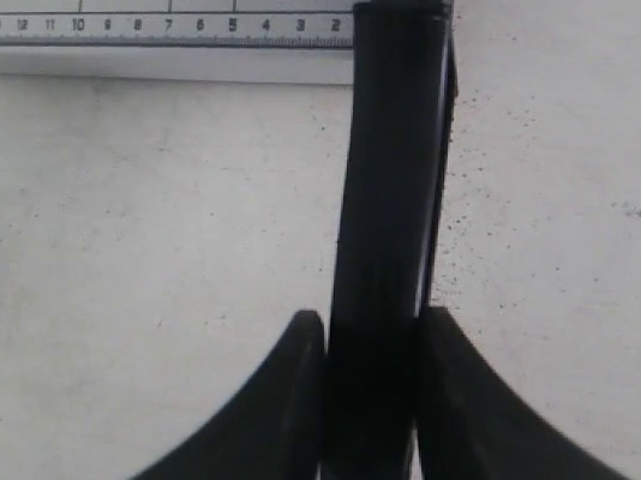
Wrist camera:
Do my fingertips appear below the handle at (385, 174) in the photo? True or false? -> True
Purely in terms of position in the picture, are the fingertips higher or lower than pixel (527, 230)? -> Lower
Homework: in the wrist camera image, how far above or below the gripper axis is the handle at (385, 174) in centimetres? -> 3.8cm up
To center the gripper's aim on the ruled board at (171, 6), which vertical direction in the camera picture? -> Up
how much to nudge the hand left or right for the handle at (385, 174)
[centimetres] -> 0.3cm right
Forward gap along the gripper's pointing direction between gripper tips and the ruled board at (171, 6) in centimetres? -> About 7.7cm
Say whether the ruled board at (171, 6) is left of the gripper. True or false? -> True
